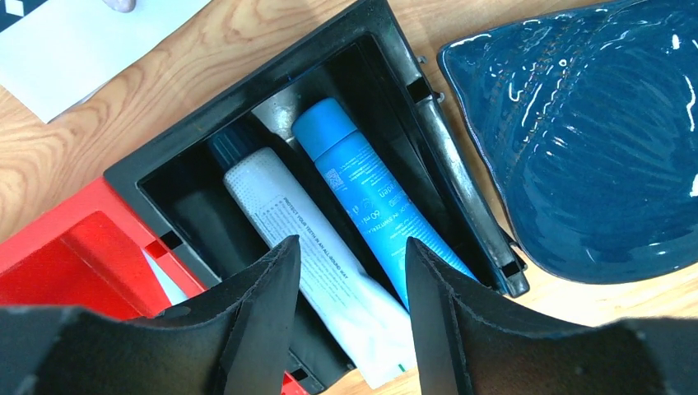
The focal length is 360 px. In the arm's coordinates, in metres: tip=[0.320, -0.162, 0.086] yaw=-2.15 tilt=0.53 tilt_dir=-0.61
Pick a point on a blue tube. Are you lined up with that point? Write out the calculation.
Blue tube: pixel (388, 220)
Spot straight below the gripper: (351, 210)
Error right in the image ≈ 0.019 m
Error up in the image ≈ -0.004 m
Image right, in the arm's axes = (cos(yaw), sin(yaw)) = (cos(-2.15), sin(-2.15)) = (-0.547, -0.837)
Image up, in the arm's axes = (-sin(yaw), cos(yaw)) = (0.837, -0.547)
Move = error right × image right + error up × image up = 0.019 × (-0.547, -0.837) + (-0.004) × (0.837, -0.547) = (-0.014, -0.014) m
Target = tip + move = (0.320, -0.162) + (-0.014, -0.014) = (0.306, -0.176) m
Length of the move = √((-0.014)² + (-0.014)²) = 0.01980 m
Lined up (within 0.02 m)? 0.01980 < 0.02, so yes
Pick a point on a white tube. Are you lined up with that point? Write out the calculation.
White tube: pixel (365, 317)
Spot straight below the gripper: (351, 210)
Error right in the image ≈ 0.008 m
Error up in the image ≈ -0.062 m
Image right, in the arm's axes = (cos(yaw), sin(yaw)) = (cos(-2.15), sin(-2.15)) = (-0.547, -0.837)
Image up, in the arm's axes = (-sin(yaw), cos(yaw)) = (0.837, -0.547)
Move = error right × image right + error up × image up = 0.008 × (-0.547, -0.837) + (-0.062) × (0.837, -0.547) = (-0.056, 0.027) m
Target = tip + move = (0.320, -0.162) + (-0.056, 0.027) = (0.264, -0.135) m
Length of the move = √((-0.056)² + 0.027²) = 0.062 m
Lined up (within 0.02 m)? 0.062 ≥ 0.02, so no
